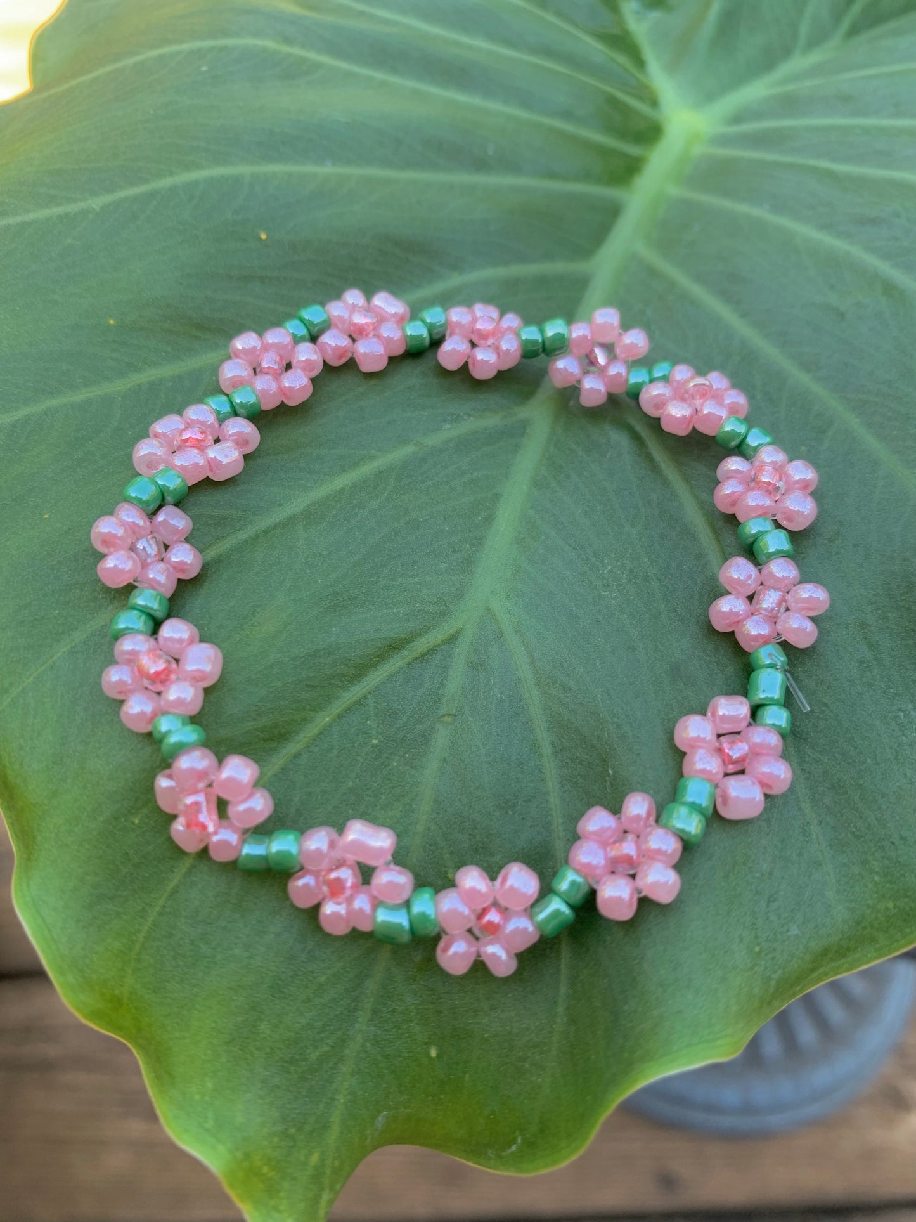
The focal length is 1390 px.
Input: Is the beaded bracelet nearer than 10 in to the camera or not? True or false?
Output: True
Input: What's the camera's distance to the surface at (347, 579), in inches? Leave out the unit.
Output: 5.4
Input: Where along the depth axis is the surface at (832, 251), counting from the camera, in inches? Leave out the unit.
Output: 5.8
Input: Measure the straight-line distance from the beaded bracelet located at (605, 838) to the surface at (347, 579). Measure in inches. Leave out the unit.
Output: 1.4
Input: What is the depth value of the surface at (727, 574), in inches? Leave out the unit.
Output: 5.5
